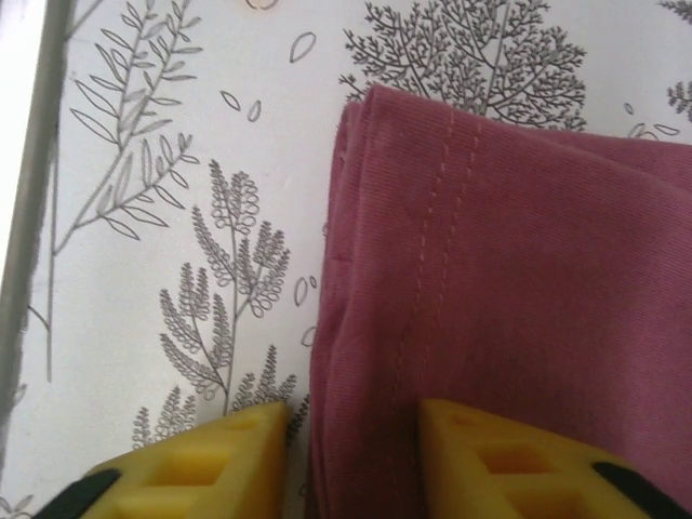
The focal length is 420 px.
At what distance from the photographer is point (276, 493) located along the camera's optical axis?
0.082 m

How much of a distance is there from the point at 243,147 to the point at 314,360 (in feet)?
0.159

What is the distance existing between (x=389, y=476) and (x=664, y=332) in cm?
7.4

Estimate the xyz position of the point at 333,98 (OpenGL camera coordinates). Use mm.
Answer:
(-3, 35, -93)

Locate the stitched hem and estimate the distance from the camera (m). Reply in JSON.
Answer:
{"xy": [465, 162], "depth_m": 0.095}

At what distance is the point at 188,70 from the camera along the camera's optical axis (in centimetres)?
8.9

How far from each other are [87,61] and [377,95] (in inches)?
2.38

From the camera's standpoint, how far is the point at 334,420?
91mm

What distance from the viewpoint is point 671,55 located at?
10.6 cm

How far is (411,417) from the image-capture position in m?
0.095

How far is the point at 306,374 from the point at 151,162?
56 millimetres

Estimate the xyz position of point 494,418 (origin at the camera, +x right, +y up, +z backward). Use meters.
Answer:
(0.027, -0.030, -0.079)

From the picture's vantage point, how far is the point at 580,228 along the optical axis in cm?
9.7

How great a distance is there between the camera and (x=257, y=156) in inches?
3.59

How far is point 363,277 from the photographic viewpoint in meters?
0.091
